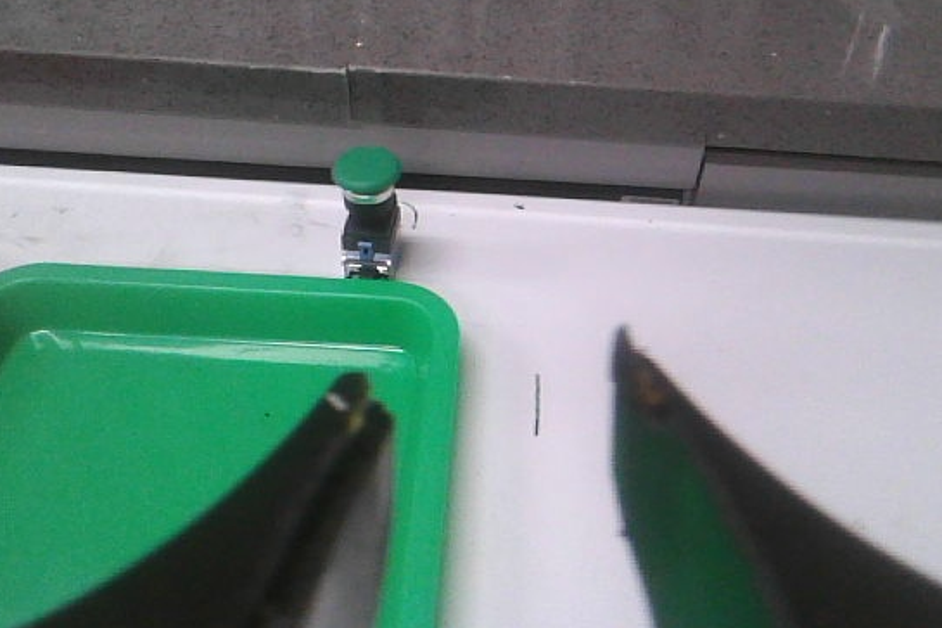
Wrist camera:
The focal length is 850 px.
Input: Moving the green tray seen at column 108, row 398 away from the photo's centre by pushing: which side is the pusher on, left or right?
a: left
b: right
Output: b: right
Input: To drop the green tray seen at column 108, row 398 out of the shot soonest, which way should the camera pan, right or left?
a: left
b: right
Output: b: right
